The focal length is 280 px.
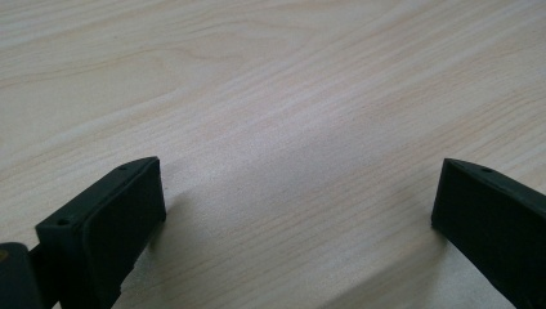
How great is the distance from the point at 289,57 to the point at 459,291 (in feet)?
0.372

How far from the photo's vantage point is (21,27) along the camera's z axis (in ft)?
0.465

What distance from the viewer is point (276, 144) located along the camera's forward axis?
0.371 feet

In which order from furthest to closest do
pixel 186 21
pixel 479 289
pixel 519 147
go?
pixel 186 21, pixel 519 147, pixel 479 289

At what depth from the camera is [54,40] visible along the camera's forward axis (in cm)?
13.8

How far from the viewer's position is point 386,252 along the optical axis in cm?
9.6

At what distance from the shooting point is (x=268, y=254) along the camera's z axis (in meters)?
0.096

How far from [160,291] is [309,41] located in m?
0.123

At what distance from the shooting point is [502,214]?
2.44 inches

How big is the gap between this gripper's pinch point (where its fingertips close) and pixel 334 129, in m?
0.024

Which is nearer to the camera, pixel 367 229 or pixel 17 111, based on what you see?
pixel 367 229

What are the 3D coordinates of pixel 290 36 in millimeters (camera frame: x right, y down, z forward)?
(8, -58, 138)

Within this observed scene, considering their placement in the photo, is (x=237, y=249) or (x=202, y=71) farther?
(x=202, y=71)

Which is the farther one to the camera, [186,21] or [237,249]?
[186,21]

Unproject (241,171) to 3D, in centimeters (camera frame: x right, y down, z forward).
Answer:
(-1.2, 0.7, 10.8)

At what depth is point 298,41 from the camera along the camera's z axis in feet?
0.448

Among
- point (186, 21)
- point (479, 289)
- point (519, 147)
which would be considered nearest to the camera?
point (479, 289)

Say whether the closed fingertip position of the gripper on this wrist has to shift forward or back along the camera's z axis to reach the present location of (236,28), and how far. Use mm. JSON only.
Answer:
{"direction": "forward", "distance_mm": 27}

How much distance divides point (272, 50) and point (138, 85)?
64 mm

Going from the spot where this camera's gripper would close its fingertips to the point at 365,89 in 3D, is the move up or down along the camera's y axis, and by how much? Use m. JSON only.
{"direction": "up", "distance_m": 0.036}

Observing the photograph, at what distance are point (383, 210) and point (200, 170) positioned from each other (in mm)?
70

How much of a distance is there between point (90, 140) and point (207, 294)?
7.8 cm

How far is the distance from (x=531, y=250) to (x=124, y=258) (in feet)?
0.300

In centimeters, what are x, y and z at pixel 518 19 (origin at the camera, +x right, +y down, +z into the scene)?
(12.5, -6.9, 14.2)

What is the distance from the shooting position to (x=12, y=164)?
0.361 ft

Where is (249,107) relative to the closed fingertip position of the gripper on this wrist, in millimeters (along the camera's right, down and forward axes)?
(-20, -28, 7)

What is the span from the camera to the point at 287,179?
0.350ft
